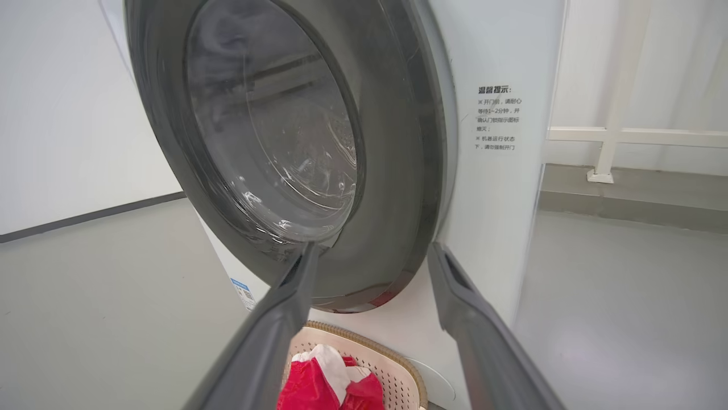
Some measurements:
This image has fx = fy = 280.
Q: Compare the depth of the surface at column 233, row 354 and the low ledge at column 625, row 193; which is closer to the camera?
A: Should be the surface at column 233, row 354.
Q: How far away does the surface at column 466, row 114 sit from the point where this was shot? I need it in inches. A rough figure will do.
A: About 9 inches from the camera.
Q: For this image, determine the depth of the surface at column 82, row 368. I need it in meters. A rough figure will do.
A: Estimated at 0.69 meters.
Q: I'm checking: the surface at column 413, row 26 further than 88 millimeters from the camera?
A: Yep.
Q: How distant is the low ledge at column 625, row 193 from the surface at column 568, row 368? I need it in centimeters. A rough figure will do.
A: The distance is about 68 centimeters.
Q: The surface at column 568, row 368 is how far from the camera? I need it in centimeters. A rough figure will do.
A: About 52 centimeters from the camera.
